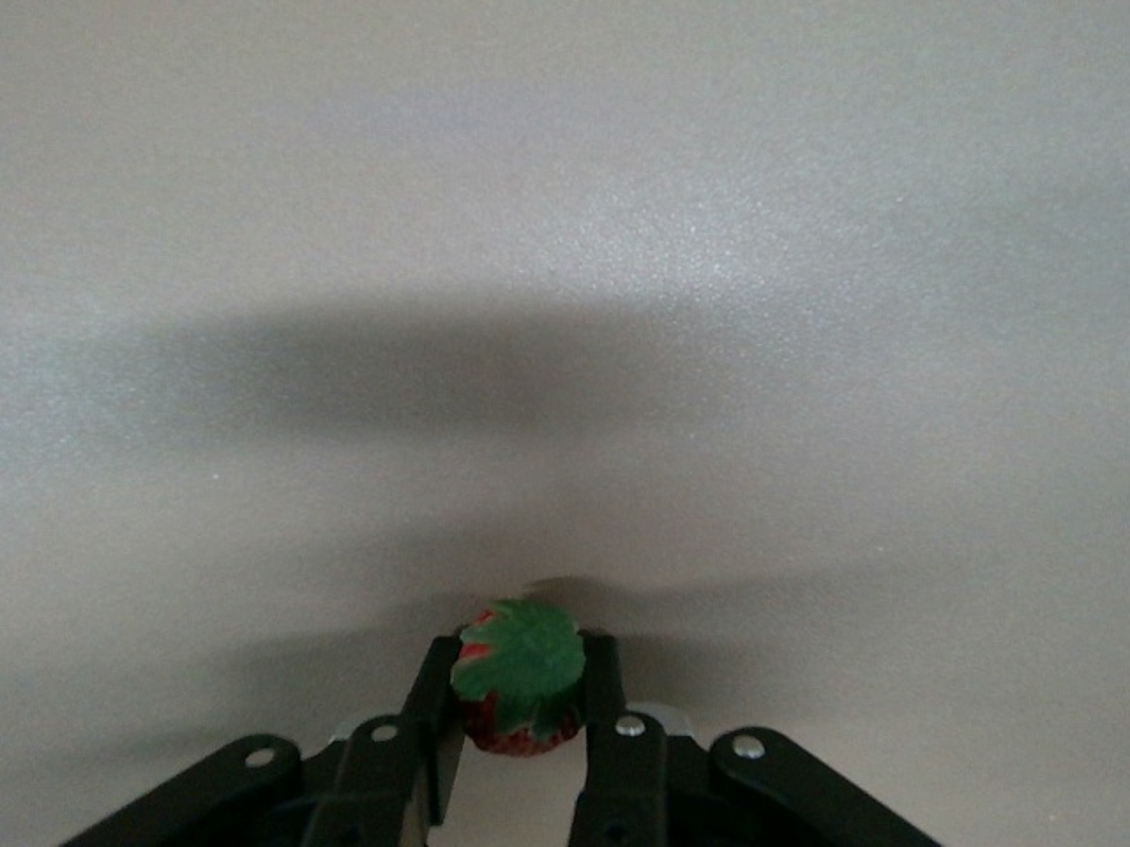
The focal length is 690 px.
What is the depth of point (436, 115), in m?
0.139
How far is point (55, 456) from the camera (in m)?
0.152
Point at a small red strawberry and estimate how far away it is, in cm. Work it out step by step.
Pixel: (516, 674)
Opposite edges: (518, 600), (518, 756)
Size in pixels = 756 - 600 = 156 px
Physical size ~ 3.0 cm
Distance = focal length * physical size / size in pixels = 690 * 3.0 / 156 = 13.3 cm
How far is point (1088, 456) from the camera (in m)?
0.149
